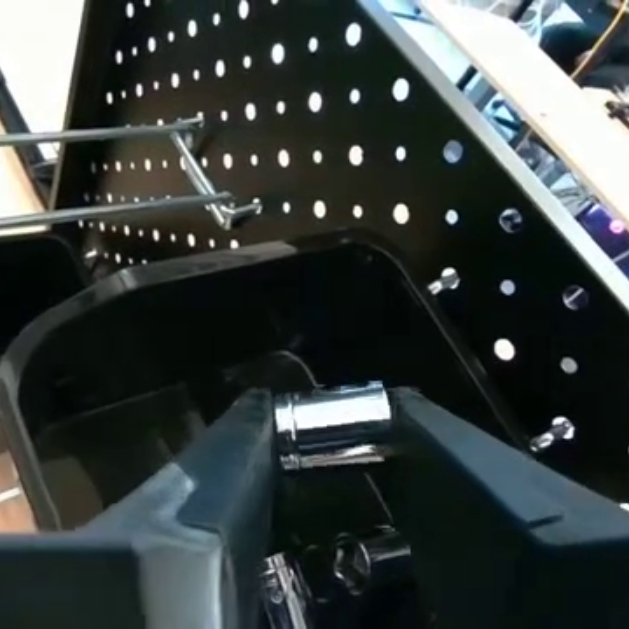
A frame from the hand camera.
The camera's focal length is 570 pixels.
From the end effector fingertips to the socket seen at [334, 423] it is 0.7cm.
